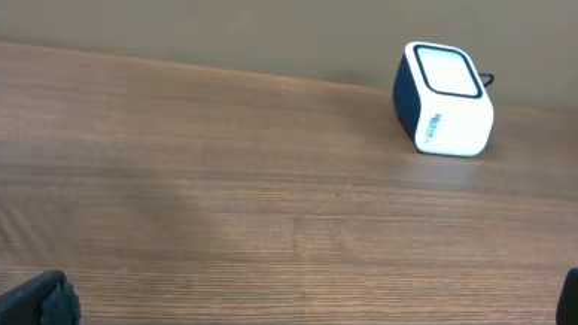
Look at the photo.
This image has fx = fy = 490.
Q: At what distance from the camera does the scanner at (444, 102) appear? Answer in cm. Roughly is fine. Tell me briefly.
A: Around 50 centimeters.
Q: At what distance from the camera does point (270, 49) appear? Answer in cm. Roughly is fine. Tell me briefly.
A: Around 64 centimeters.
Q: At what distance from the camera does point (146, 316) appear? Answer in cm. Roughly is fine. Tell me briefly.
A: Around 30 centimeters.
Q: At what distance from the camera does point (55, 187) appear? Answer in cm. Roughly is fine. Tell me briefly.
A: Around 38 centimeters.
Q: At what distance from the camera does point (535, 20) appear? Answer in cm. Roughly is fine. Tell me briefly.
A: Around 65 centimeters.
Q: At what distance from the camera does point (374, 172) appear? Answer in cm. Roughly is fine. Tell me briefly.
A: Around 48 centimeters.
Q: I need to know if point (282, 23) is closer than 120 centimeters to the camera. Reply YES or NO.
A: YES.
